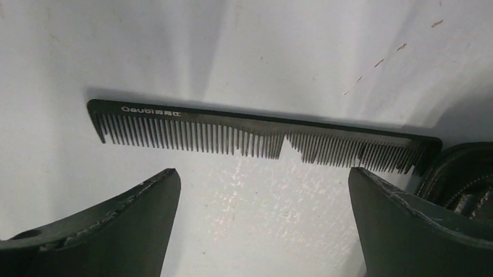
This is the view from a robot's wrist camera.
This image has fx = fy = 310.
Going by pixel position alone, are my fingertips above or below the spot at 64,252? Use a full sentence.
The fingertips appear above the spot at 64,252 in the camera image.
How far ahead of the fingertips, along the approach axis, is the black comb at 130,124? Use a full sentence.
The fingertips would draw even with the black comb at 130,124 after a forward move of 3.4 centimetres.
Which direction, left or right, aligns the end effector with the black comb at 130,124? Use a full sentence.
To bring the tool in line with the black comb at 130,124, nudge it left.
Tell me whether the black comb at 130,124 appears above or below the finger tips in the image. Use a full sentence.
In the image, the black comb at 130,124 is above the finger tips.
